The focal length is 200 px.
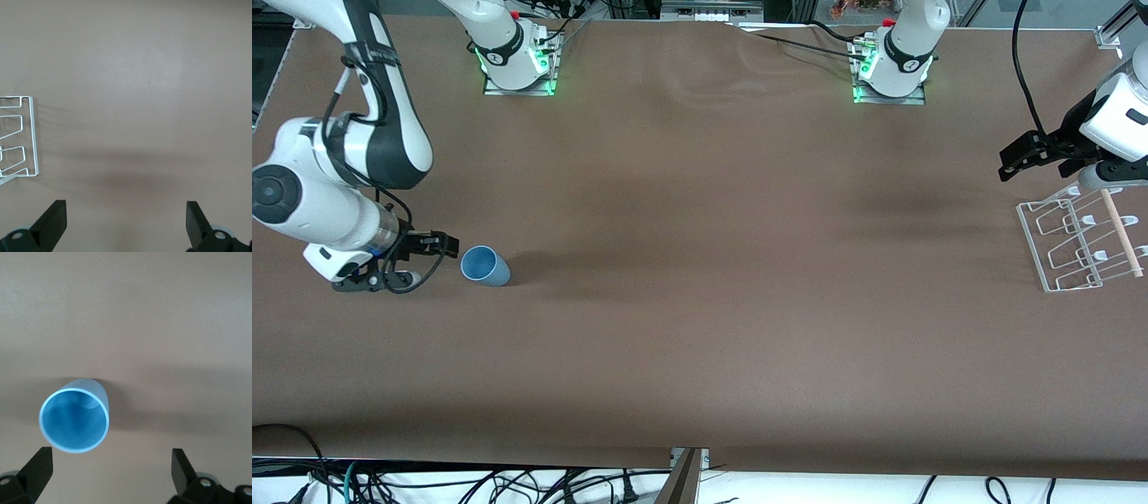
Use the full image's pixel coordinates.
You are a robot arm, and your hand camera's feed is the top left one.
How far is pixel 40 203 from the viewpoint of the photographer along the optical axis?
0.620 meters

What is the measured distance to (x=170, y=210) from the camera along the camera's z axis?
0.588 m

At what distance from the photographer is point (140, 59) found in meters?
0.550

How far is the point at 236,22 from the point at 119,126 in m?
0.419

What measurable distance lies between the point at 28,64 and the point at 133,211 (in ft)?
1.682

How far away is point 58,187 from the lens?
61.0cm

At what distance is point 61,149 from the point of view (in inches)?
23.48

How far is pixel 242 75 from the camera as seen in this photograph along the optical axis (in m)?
0.530

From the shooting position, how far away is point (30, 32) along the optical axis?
569mm

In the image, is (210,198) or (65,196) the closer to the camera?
(210,198)

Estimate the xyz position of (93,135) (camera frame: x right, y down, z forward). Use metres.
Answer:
(-0.092, 0.026, 0.584)

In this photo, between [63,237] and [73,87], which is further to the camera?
[63,237]

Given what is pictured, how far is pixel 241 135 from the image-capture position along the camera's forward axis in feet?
1.796

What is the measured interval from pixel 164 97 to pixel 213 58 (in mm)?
171

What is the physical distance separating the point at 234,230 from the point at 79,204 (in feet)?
1.531

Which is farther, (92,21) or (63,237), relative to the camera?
(63,237)

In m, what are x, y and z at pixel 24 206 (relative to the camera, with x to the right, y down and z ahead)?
(-0.302, 0.242, 0.625)
